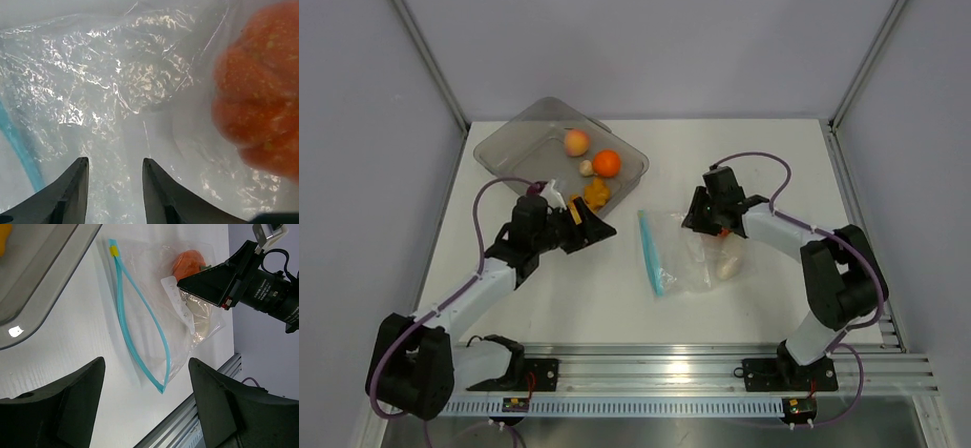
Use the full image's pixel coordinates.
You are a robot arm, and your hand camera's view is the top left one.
tool tip to the zip-top bag at (100, 78) - 2.7 in
